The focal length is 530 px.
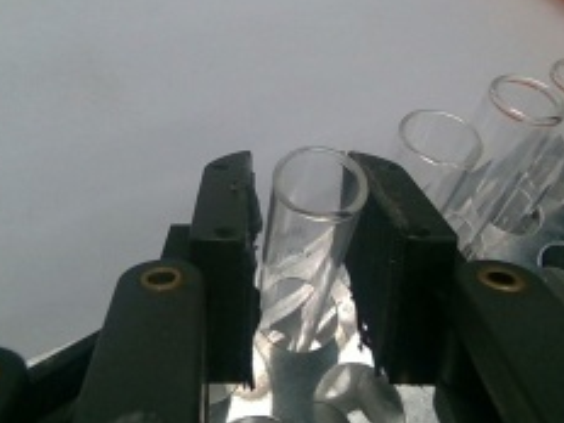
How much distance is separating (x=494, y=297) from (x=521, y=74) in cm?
27.6

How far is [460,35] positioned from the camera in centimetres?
31.9

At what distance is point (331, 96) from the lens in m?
0.268

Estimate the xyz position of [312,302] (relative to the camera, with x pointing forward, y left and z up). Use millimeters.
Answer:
(94, -5, -16)

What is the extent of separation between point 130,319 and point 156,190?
0.156 meters

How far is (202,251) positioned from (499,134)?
59mm

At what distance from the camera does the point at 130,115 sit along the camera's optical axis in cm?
23.5

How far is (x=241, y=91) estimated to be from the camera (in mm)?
258

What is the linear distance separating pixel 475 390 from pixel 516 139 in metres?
0.052

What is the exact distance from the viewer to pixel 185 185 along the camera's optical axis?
0.722 ft

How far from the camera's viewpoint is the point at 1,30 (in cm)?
25.0

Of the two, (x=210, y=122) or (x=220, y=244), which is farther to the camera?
(x=210, y=122)

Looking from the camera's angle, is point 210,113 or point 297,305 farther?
point 210,113

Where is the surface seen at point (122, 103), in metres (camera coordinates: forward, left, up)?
(0.238, 0.074, 0.050)

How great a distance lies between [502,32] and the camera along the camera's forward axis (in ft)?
1.079

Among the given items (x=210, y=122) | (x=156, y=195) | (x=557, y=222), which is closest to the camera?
(x=557, y=222)

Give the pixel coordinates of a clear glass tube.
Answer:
(309, 229)

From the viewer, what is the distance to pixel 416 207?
0.087 m
